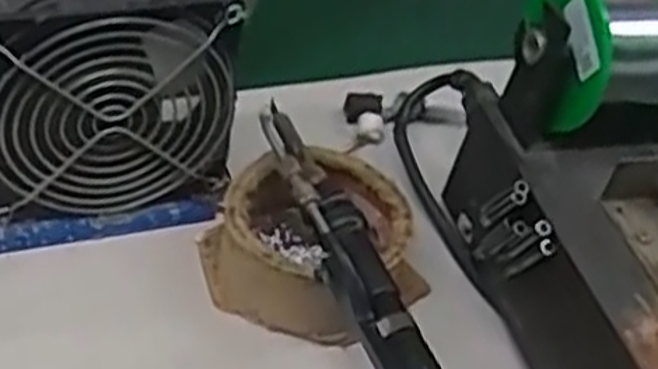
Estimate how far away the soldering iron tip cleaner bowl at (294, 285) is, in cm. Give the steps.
Endpoints: (196, 245), (410, 245)
Actual span ≈ 10.0 cm
Apparent span = 410 - 196 = 214 px
Focal length ≈ 970 px
Depth = focal length · actual span / apparent span = 970 · 10.0 / 214 = 45.3 cm
